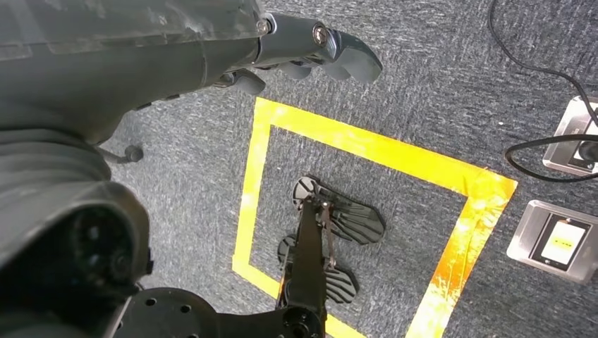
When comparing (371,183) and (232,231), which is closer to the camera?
(371,183)

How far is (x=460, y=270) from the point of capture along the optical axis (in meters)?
0.603

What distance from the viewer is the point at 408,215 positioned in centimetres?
63.0

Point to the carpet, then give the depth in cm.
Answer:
(436, 105), 55.6 cm

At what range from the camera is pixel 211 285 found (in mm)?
1055

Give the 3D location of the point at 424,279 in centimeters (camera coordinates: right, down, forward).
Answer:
(26.7, 24.2, 64.6)

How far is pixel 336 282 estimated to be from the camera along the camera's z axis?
2.455 ft

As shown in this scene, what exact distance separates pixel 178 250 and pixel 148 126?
17.95 inches

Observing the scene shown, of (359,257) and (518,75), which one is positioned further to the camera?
(359,257)

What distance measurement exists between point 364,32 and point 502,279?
54.3 centimetres

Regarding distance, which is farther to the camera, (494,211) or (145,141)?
(145,141)

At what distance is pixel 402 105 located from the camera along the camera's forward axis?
58.6 centimetres

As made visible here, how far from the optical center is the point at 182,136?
0.951 meters

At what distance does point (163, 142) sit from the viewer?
100.6cm

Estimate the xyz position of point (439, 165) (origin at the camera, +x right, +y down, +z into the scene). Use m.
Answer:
(0.266, -0.003, 0.577)

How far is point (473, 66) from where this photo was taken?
0.514 metres

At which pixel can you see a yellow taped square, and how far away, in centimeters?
(367, 151), 64.3 centimeters

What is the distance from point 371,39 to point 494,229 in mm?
427

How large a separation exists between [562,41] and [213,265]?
1.034 metres
